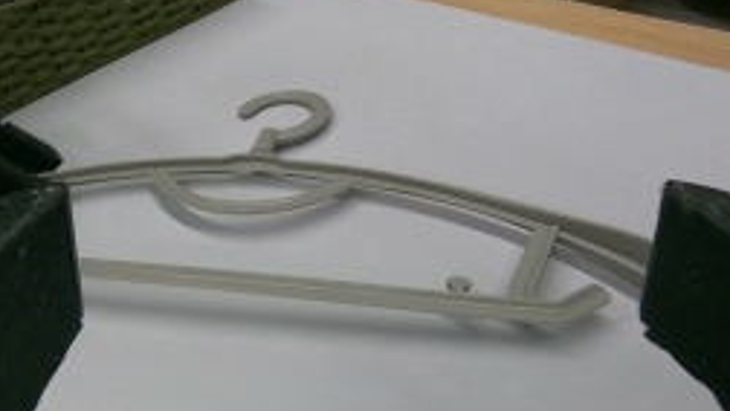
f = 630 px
- The point at (719,24) closer than 100 cm to the lens?
- no
- How far is it from the point at (375,305) over to the point at (47,351) in cm? Answer in a sentence.
- The straight-line distance between the point at (375,305) and the point at (47,351) is 20.9 cm.
- Let me know the depth of the point at (259,137). (Unit: cm) Answer in a sentence.
- The camera depth at the point at (259,137) is 38.8 cm.
- Is the gap between the camera and the point at (47,351) smaller than 10 cm?
- yes
- Tell me how much more distant the point at (224,134) is than the point at (548,371). (Unit: cm) Answer in a sentence.
- Compared with the point at (548,371), the point at (224,134) is farther from the lens by 13.8 cm.
- I wonder if the point at (375,305) is further away from the camera than the point at (441,13).
- no
